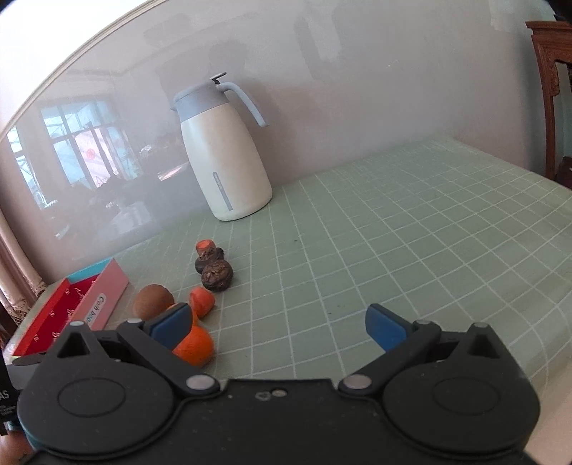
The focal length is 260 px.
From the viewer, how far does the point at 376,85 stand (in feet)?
1.60

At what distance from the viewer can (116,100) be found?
0.46 metres

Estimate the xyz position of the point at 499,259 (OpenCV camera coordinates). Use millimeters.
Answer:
(212, 16, 192)

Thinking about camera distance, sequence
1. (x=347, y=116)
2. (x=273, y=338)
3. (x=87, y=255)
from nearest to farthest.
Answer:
(x=273, y=338) → (x=347, y=116) → (x=87, y=255)

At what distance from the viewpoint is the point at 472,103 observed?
497 millimetres

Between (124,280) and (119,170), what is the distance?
11.62 inches

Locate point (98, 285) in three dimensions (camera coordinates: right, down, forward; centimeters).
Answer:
(-28.8, 6.7, 34.5)

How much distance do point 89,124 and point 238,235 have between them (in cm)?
48.7

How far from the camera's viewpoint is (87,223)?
0.60 metres

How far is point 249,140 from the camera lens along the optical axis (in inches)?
17.96

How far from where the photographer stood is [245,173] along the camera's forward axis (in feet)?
1.50

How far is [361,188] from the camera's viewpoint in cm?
42.4

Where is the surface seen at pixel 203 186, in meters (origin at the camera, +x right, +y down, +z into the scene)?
(-0.142, -0.105, 0.474)

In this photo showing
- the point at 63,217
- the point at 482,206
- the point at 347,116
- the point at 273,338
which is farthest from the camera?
the point at 63,217

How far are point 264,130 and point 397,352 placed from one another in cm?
54.0

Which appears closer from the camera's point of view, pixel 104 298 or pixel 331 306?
pixel 331 306

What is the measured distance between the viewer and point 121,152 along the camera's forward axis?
524 millimetres

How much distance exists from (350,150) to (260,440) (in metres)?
0.60

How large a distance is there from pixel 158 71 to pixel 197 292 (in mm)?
490

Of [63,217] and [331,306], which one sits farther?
[63,217]

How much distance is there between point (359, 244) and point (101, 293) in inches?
15.19

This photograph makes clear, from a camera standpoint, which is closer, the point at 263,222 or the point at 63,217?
the point at 263,222

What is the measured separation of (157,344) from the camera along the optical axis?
0.07 metres
